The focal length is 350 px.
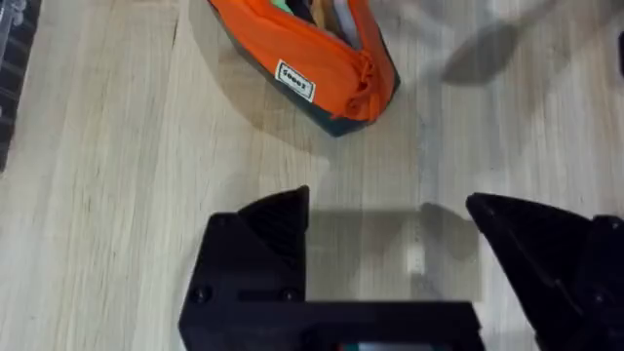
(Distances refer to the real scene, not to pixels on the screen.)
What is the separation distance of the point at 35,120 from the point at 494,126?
0.424 m

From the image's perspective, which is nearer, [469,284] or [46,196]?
[469,284]

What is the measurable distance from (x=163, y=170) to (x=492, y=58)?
1.055ft

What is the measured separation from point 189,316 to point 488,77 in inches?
12.82

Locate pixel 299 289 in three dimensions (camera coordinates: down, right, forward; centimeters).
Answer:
(4.1, -0.4, 13.3)

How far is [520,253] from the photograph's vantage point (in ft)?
0.532

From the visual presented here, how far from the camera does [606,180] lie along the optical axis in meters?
0.305

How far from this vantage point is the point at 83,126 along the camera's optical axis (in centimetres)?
33.1

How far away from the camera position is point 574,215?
0.169 m

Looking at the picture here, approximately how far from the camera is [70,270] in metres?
0.301

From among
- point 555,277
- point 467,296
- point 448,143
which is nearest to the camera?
point 555,277

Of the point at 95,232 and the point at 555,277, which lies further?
the point at 95,232

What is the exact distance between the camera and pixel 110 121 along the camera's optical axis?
1.086ft

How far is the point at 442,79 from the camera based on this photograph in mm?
330

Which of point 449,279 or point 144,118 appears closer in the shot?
point 449,279

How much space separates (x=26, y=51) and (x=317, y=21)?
0.286 meters

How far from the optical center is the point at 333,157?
1.039 feet

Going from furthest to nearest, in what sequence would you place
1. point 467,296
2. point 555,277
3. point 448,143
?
point 448,143 > point 467,296 > point 555,277

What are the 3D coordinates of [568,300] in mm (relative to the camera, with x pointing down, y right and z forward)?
(45, 97, 133)

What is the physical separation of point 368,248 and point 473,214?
12.0 centimetres

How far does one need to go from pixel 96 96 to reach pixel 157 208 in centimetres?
12.8

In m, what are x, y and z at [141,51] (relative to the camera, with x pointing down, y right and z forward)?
(-0.125, -0.163, 0.346)

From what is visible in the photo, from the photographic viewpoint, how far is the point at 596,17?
13.41 inches
